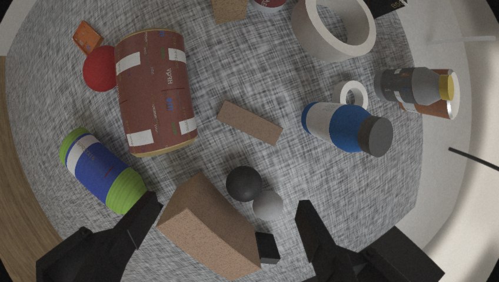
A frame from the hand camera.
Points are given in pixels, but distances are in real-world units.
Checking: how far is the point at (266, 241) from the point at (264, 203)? roughly 8.3 centimeters
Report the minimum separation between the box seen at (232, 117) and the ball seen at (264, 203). roughly 5.7 centimeters
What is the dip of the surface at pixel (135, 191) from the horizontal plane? roughly 68 degrees
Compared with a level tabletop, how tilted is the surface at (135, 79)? roughly 2 degrees
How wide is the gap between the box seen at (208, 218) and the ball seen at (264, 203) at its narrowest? roughly 2.4 centimeters
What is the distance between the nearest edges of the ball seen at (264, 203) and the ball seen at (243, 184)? roughly 0.5 centimeters
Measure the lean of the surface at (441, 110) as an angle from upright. roughly 0 degrees
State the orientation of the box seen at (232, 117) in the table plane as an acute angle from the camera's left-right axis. roughly 27 degrees
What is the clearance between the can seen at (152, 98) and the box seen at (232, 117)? roughly 2.3 centimeters
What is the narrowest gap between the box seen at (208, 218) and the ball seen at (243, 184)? roughly 1.7 centimeters
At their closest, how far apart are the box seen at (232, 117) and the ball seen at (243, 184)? roughly 3.3 centimeters
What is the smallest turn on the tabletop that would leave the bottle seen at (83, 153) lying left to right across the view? roughly 36 degrees
